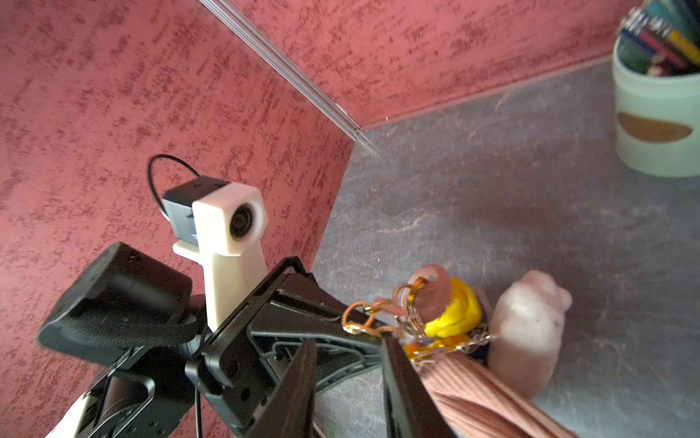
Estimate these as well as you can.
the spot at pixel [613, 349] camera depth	27.4 centimeters
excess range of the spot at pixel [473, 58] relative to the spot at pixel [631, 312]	21.9 centimeters
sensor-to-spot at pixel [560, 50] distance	42.5 centimeters
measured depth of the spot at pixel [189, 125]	55.8 centimeters
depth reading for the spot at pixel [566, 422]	27.8 centimeters
